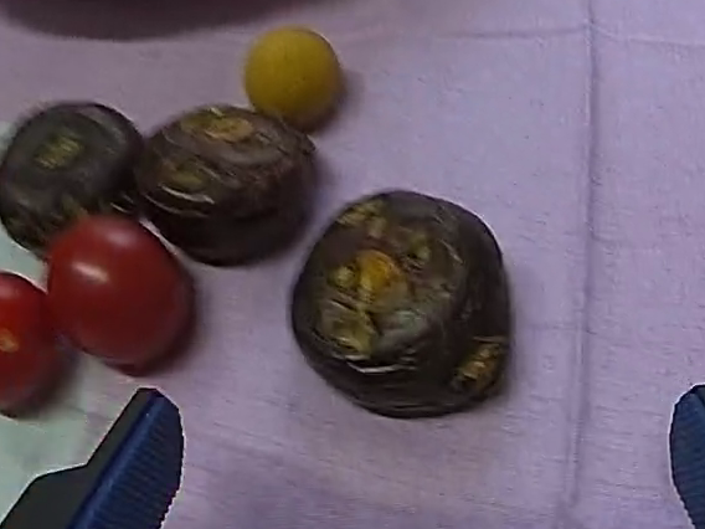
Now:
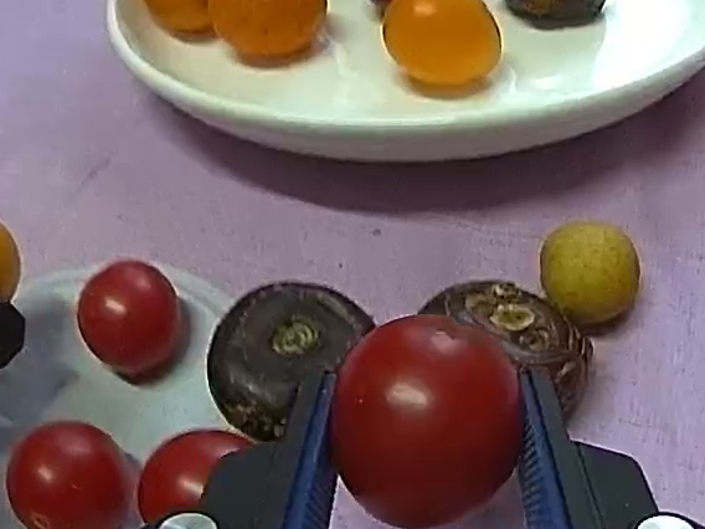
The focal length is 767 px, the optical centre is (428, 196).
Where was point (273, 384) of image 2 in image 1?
[40, 195]
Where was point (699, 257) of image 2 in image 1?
[456, 35]
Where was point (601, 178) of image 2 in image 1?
out of view
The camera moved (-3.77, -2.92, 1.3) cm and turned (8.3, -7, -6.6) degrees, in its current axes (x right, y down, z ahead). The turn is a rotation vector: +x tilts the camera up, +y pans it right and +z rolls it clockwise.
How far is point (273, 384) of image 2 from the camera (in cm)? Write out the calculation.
Match in image 1: (40, 195)
Lens distortion: too large to triangulate
Estimated depth ≈ 16.6 cm
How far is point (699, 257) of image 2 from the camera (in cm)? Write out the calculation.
Match in image 1: (456, 35)
Lens distortion: too large to triangulate
Estimated depth ≈ 20.5 cm
